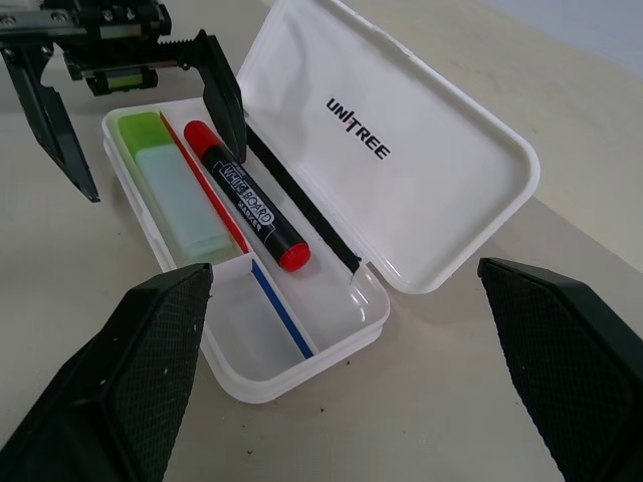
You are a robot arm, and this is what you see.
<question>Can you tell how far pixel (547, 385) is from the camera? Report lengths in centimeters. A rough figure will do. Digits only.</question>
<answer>7</answer>
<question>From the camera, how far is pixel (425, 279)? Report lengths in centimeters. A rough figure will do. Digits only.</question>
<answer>19</answer>
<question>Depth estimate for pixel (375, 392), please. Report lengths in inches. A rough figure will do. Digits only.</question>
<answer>7</answer>
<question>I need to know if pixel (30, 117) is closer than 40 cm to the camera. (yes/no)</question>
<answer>yes</answer>
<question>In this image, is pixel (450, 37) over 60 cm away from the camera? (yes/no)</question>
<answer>no</answer>
